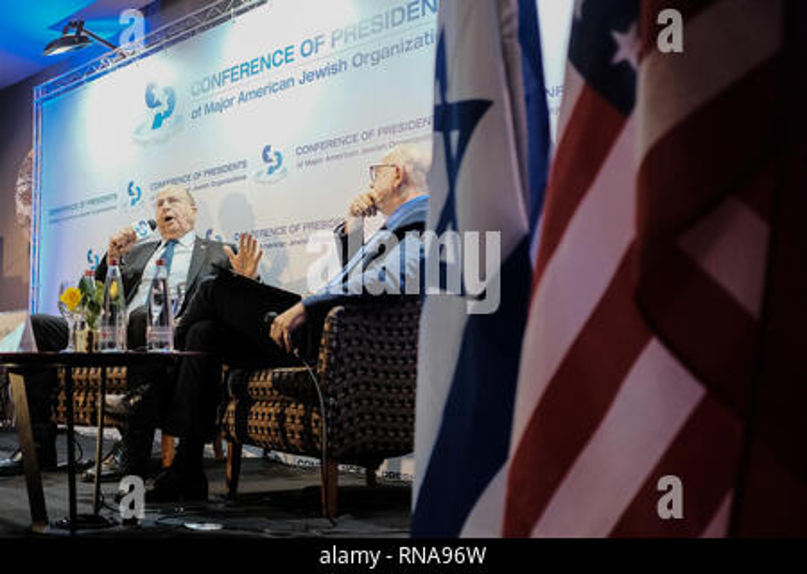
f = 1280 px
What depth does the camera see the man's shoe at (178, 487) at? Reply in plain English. The man's shoe at (178, 487) appears at a camera distance of 453 centimeters.
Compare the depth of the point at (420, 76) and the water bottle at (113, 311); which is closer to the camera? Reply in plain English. For the point at (420, 76) versus the water bottle at (113, 311), closer to the camera is the water bottle at (113, 311).
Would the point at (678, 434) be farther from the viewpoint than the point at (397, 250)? no
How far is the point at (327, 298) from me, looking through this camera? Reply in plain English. The distance from the camera to the point at (327, 298) is 426 centimeters.
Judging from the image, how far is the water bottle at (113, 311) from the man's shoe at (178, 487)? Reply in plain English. The 3D distance between the water bottle at (113, 311) and the man's shoe at (178, 487) comes to 76 centimeters.
